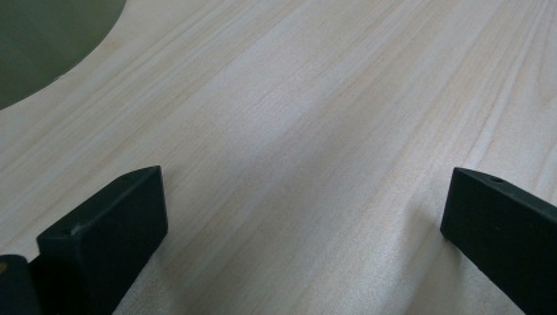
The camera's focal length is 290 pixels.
From this vantage point, how far off is the bin at (46, 45)? Report lengths in inches.

around 4.5 in

What's the range from the camera to the surface at (540, 171)? Report lengths in inches.

around 4.2 in

Find the real distance, not the image one, between the surface at (237, 211) and the bin at (46, 45). Report lengths in inches.

around 4.1 in

Please tell me whether the surface at (237, 211) or the surface at (96, 54) is farther from the camera.

the surface at (96, 54)

